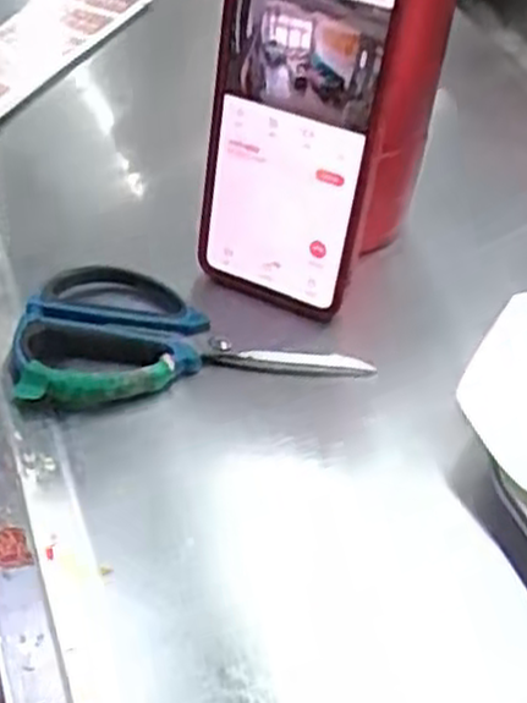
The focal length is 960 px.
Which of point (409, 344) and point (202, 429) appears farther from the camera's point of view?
point (409, 344)

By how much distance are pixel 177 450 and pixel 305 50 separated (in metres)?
0.184

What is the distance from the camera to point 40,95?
0.667 m

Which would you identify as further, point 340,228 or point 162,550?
point 340,228

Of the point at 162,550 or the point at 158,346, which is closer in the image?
the point at 162,550

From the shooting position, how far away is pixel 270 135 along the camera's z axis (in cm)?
45.6

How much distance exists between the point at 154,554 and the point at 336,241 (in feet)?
0.580

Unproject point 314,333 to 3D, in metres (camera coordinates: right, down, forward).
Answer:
(0.025, -0.009, 0.480)

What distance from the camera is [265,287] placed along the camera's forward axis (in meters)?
0.487

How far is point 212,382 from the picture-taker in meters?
0.449

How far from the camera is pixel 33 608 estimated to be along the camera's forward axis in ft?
1.160

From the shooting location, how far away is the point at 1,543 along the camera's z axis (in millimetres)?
370

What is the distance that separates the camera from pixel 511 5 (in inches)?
31.24

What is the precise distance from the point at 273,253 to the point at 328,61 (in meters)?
0.097

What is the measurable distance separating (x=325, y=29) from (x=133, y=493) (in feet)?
0.701

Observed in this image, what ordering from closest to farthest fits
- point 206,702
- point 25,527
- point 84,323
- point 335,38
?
point 206,702 → point 25,527 → point 335,38 → point 84,323

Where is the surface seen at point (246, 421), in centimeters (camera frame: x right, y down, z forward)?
(-0.8, 3.1, 43.0)

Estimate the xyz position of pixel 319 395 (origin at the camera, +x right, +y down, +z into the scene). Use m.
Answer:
(0.026, 0.020, 0.439)

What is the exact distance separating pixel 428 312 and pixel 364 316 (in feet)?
0.109

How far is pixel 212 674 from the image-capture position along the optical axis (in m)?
0.339

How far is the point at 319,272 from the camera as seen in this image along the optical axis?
47.2 centimetres

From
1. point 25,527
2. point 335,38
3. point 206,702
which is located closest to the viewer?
point 206,702

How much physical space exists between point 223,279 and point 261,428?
0.358 ft
